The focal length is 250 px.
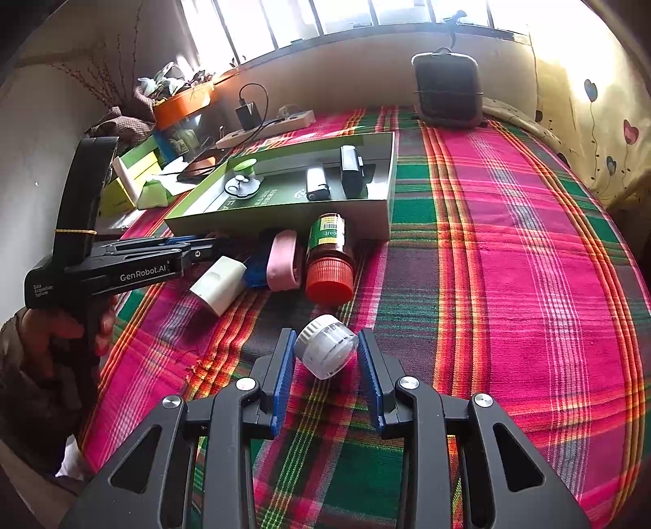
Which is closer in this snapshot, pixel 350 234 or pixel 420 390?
pixel 420 390

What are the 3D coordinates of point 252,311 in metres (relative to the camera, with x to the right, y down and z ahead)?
(-0.049, 0.026, 0.168)

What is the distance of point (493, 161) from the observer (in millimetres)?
230

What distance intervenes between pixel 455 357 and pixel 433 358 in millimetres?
12

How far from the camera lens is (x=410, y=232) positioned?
0.182 metres

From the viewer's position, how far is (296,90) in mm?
547

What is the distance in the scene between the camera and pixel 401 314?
13.9 centimetres

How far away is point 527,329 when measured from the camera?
106 mm

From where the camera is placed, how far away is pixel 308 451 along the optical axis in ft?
0.325

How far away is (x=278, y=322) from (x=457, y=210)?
0.549 feet

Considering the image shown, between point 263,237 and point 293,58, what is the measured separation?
605 millimetres

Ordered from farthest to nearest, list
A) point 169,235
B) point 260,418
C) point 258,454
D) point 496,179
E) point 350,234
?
point 169,235 → point 496,179 → point 350,234 → point 258,454 → point 260,418

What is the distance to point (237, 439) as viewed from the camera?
5.4 cm

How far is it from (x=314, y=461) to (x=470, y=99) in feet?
1.528

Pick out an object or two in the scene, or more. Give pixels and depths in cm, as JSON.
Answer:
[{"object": "small white capped bottle", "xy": [326, 350], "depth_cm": 10.6}, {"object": "plaid cloth", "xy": [509, 244], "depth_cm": 14.8}, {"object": "red cap", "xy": [330, 261], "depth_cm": 14.2}, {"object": "white block", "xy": [220, 285], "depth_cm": 16.7}]

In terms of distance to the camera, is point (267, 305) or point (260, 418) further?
point (267, 305)

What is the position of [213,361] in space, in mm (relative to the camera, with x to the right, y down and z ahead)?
(-73, 59, 148)

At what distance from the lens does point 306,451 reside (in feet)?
0.325
